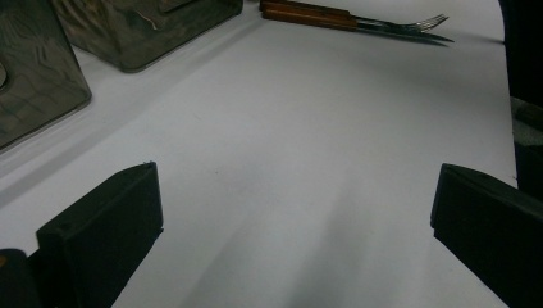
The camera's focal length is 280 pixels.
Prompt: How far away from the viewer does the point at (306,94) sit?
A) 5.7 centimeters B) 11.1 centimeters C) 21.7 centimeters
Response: C)

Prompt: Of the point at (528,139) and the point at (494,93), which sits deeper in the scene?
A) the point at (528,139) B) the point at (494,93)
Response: A)

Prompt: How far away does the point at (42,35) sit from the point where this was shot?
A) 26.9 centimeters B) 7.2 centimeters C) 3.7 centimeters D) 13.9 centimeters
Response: D)

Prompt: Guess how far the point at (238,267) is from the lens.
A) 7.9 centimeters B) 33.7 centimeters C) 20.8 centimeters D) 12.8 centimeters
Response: D)

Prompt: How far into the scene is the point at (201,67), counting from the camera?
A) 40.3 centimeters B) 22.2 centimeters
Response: B)

